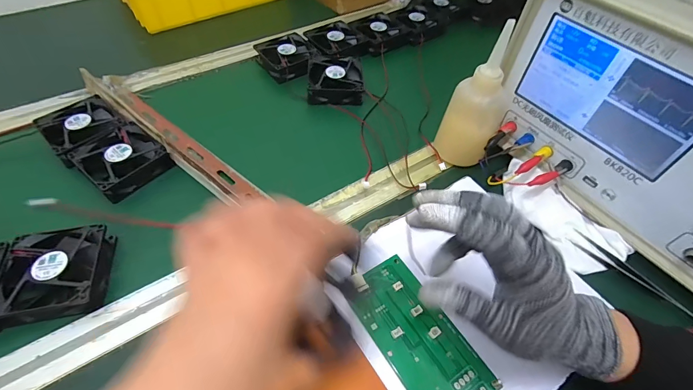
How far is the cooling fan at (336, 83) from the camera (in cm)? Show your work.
Endpoints: (307, 89), (365, 89)
True size ≈ 8.6 cm
Size in pixels = 365 - 307 = 58 px
Focal length ≈ 350 px
Depth = focal length × true size / size in pixels = 350 × 8.6 / 58 = 51.9 cm
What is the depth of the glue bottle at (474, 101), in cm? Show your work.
Endpoints: (514, 18), (453, 164)
True size ≈ 17.9 cm
Size in pixels = √((514 - 453)² + (164 - 18)²) = 158 px
Depth = focal length × true size / size in pixels = 350 × 17.9 / 158 = 39.7 cm
